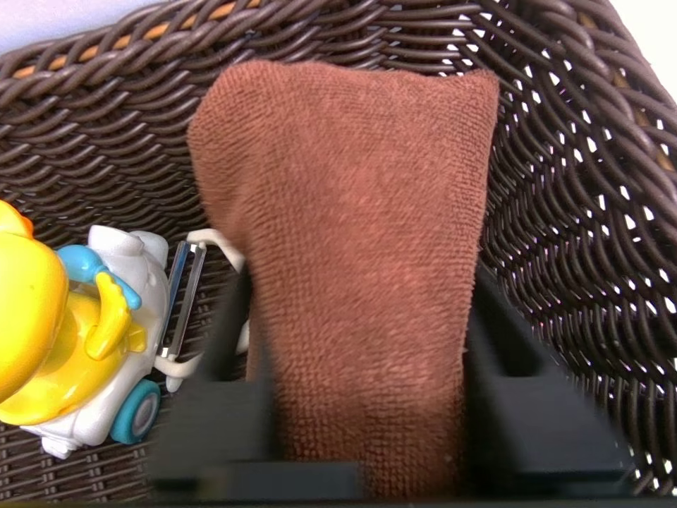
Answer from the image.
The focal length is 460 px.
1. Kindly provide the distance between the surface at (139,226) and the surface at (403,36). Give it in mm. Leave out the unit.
140
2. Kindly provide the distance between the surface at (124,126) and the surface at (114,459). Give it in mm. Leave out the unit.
139
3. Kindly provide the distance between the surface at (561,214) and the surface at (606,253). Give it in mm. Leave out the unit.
19
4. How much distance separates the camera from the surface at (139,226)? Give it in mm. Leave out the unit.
207
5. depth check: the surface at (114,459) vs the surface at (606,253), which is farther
surface at (114,459)
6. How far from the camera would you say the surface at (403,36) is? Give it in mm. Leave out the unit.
155
